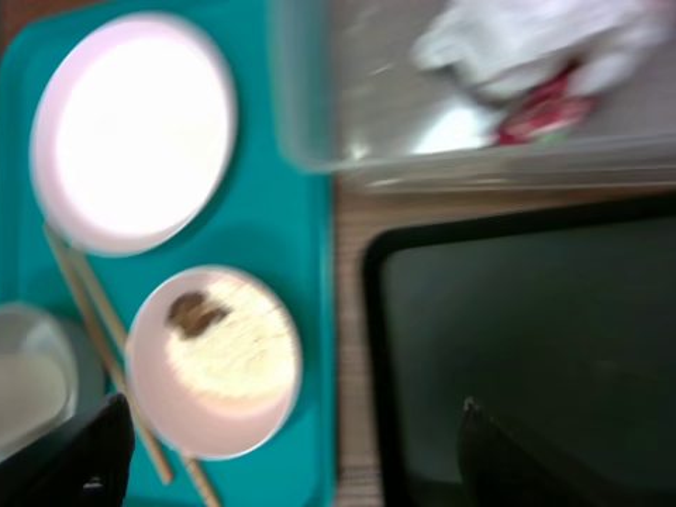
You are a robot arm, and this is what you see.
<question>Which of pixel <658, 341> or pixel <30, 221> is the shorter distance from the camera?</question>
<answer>pixel <658, 341></answer>
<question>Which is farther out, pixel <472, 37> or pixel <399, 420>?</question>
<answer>pixel <399, 420></answer>
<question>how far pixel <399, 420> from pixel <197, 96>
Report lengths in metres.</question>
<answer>0.273 meters</answer>
